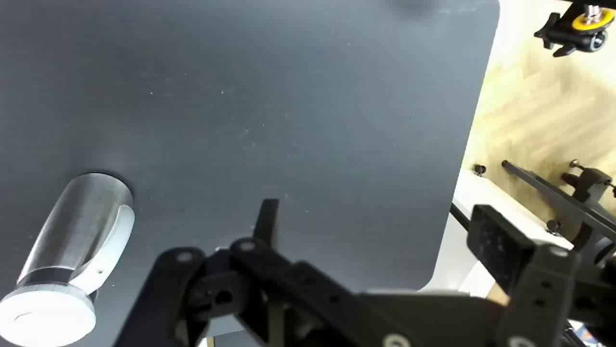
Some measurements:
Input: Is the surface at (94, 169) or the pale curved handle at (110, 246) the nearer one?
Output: The pale curved handle at (110, 246) is nearer.
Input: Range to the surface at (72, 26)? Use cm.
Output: Approximately 44.5 cm.
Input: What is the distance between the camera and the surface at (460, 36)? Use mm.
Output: Approximately 594 mm.
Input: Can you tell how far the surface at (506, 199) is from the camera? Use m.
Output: About 1.817 m from the camera.
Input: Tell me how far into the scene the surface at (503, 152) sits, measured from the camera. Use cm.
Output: 200.5 cm or so.
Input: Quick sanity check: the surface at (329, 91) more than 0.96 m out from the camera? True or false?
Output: false
